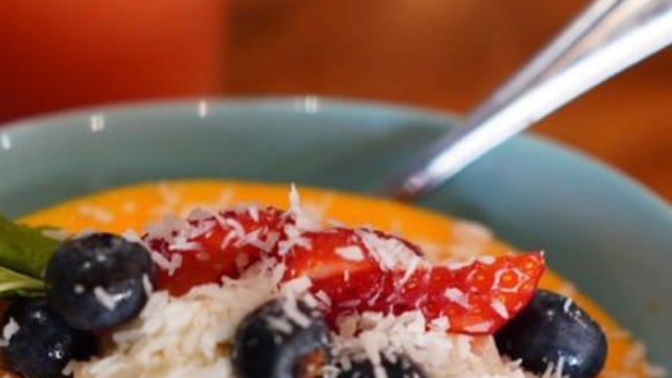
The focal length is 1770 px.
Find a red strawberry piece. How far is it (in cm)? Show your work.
Position in the image: (466, 291)
Edge pixels: (363, 307), (537, 282)
Apparent size = √((537 - 363)² + (307 - 282)²) = 176 px
Physical size ≈ 2.4 cm
Distance from the camera = focal length × physical size / apparent size = 1770 × 2.4 / 176 = 24.1 cm
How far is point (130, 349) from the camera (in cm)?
23.6
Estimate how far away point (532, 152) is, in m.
0.312
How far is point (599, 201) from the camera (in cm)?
30.0
